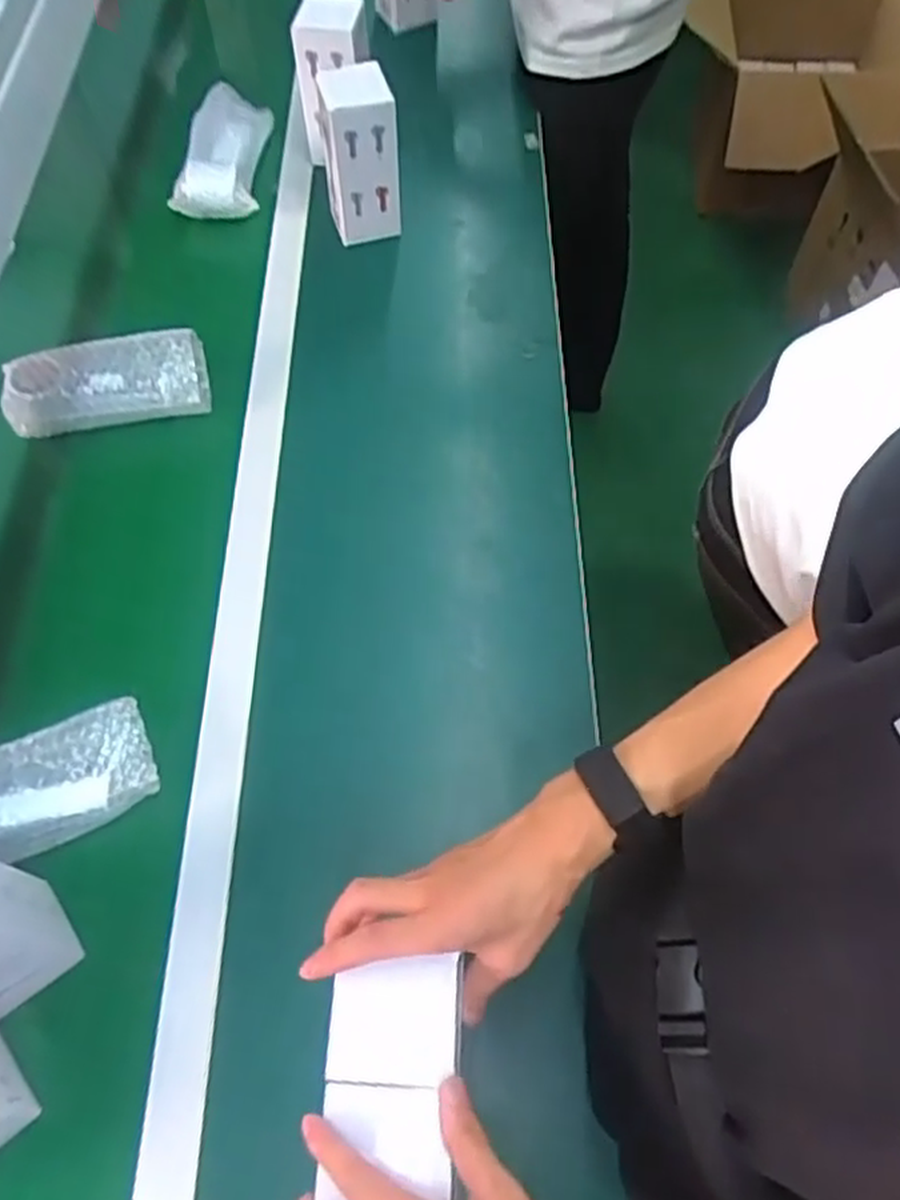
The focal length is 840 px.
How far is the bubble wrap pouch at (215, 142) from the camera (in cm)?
104.1
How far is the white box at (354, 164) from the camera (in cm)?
96.3
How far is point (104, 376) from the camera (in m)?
0.837
